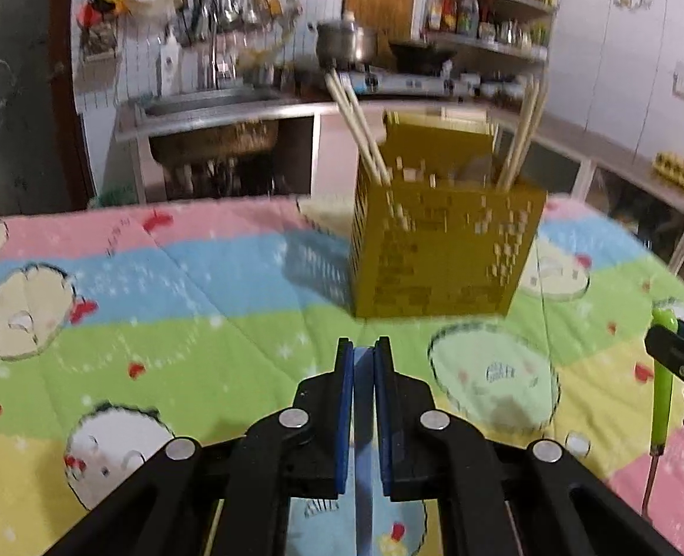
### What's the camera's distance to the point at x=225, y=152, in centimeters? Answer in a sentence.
The camera sees the point at x=225, y=152 at a depth of 105.2 centimeters.

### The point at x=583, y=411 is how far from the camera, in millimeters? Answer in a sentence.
Looking through the camera, the point at x=583, y=411 is about 236 millimeters away.

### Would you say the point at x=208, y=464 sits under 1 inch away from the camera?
Nope

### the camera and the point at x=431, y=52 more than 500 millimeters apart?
Yep

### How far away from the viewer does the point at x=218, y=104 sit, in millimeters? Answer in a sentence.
From where the picture was taken, the point at x=218, y=104 is about 1009 millimeters away.

